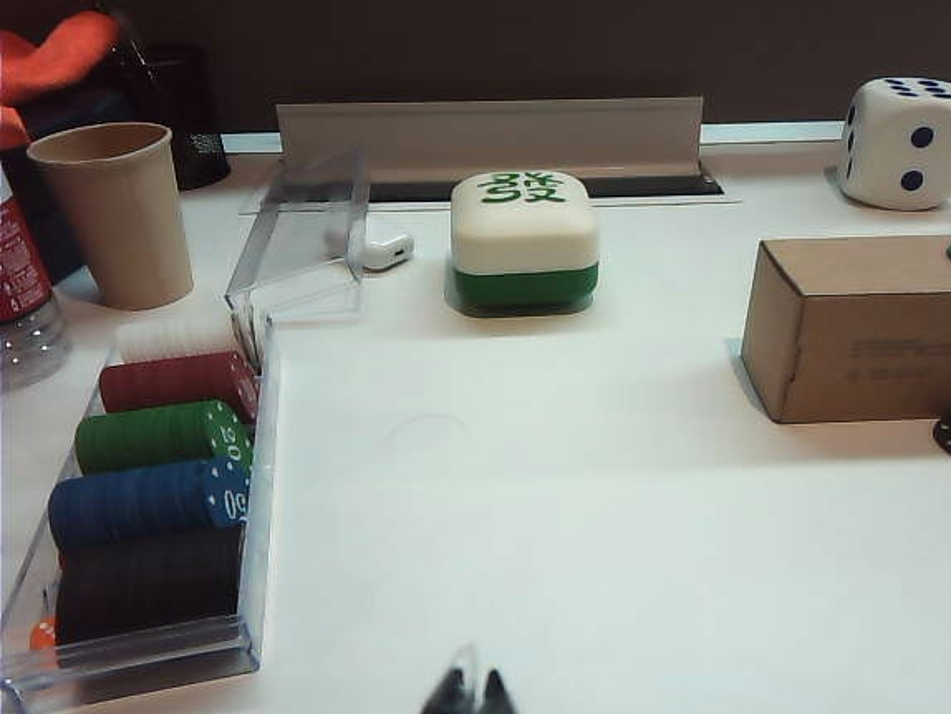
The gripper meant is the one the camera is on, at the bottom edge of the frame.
- Are you pointing at the white-and-green case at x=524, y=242 closely enough that the miss is under 20 millimeters?
1) No 2) Yes
- 1)
- whats the distance to the box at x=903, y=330 from the gripper fingers
1) 523 millimeters 2) 918 millimeters 3) 1610 millimeters 4) 298 millimeters
- 4)
- Give the depth of the paper cup relative to the camera.
1) 417 millimeters 2) 829 millimeters
- 1)
- What is the depth gap between the gripper fingertips and the white-and-green case, along the approach direction only?
1) 72 millimeters 2) 33 millimeters 3) 157 millimeters 4) 342 millimeters
- 4)
